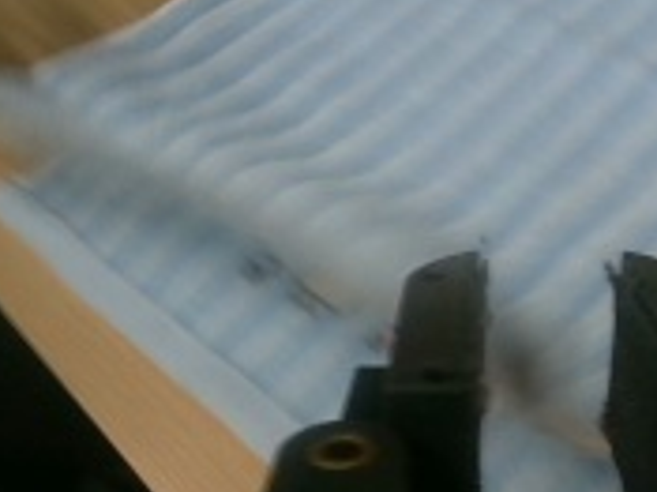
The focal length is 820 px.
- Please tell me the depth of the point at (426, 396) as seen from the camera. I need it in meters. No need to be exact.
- 0.08 m from the camera.
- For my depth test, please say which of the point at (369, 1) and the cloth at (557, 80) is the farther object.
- the point at (369, 1)
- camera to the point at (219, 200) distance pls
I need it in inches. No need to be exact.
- 11 in from the camera.
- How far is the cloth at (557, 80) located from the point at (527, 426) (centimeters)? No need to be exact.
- Estimated: 13 cm.
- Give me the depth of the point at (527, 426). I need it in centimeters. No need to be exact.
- About 21 cm.
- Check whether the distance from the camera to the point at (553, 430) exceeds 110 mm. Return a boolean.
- true
